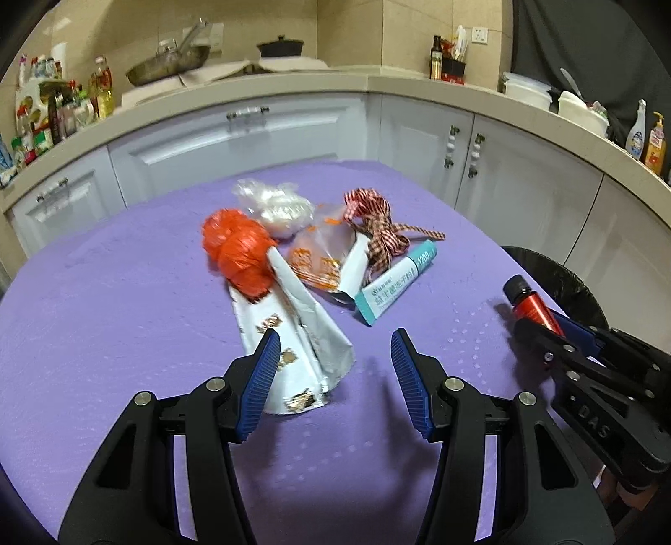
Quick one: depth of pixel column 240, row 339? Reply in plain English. I'd say 157 mm.
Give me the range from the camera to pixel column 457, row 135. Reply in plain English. The camera is 538 mm from pixel column 457, row 135.
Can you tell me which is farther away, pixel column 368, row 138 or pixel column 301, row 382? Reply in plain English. My answer is pixel column 368, row 138.
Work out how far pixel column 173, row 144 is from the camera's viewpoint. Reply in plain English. I'd say 513 mm.
